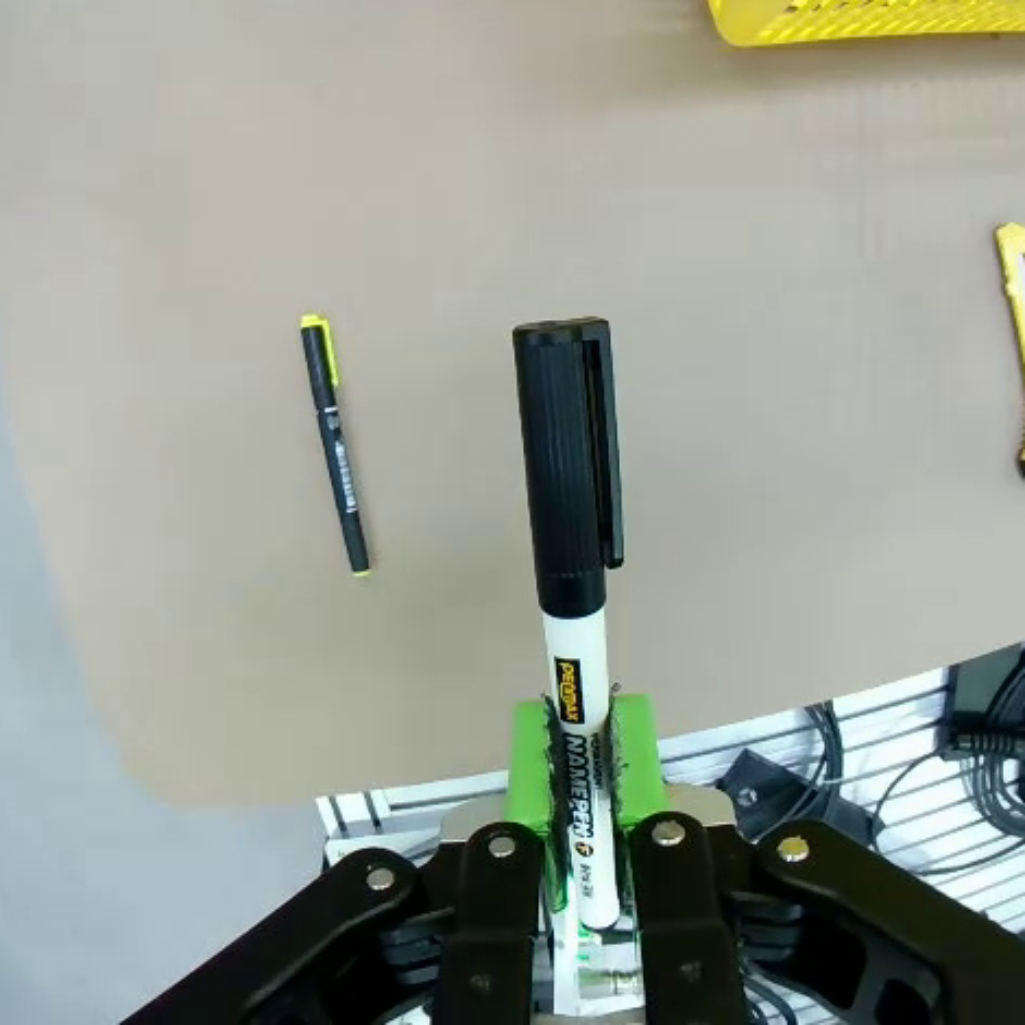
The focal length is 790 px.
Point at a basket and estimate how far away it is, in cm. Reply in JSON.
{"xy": [753, 9], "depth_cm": 28.2}
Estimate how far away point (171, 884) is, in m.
1.47
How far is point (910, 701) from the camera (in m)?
0.56
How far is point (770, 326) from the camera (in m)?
0.37
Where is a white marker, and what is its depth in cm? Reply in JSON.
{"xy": [561, 358], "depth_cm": 11.3}
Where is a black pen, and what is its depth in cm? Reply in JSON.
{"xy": [317, 347], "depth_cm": 37.3}
